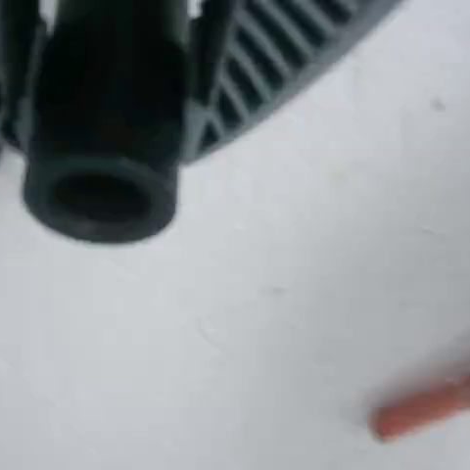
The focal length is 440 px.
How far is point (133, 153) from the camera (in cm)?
10.0
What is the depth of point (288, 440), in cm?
20.2
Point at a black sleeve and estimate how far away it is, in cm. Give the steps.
Position in the image: (105, 137)
Opposite edges: (34, 109), (184, 126)
Size in the image = sqrt((184 - 34)^2 + (126 - 109)^2) = 151 px
Real size ≈ 3.7 cm
Distance = focal length * real size / size in the image = 440 * 3.7 / 151 = 10.8 cm
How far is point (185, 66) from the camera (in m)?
0.116
